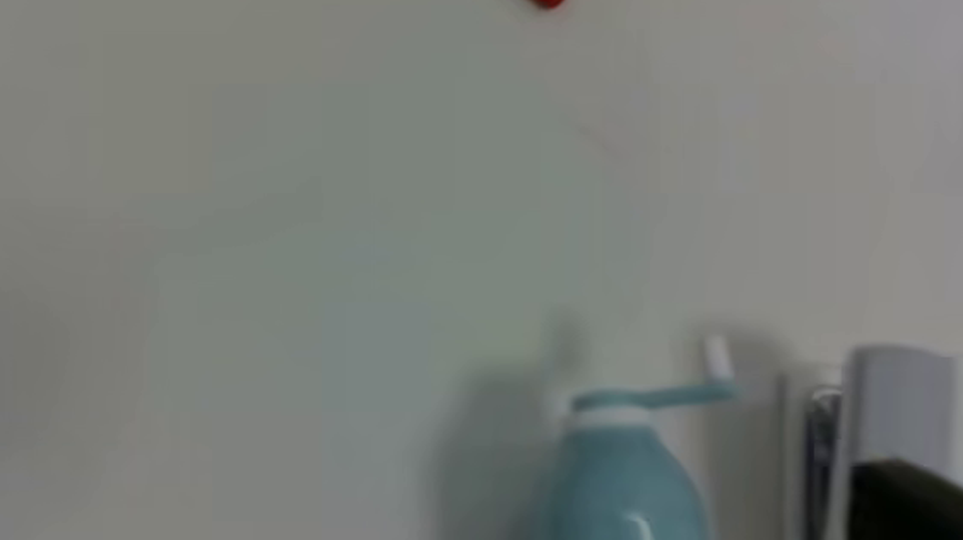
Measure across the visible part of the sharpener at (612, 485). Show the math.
True size ≈ 5.4 cm
Endpoints: (546, 481), (698, 492)
Size in the image = sqrt((698 - 546)^2 + (492 - 481)^2) = 152 px
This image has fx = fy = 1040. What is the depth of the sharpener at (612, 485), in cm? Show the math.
Distance from the camera = focal length * true size / size in the image = 1040 * 5.4 / 152 = 36.9 cm
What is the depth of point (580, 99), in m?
0.51
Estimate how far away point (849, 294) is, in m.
0.47
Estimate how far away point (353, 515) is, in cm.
43.0
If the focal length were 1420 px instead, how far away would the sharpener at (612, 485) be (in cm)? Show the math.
Distance from the camera = focal length * true size / size in the image = 1420 * 5.4 / 152 = 50.4 cm
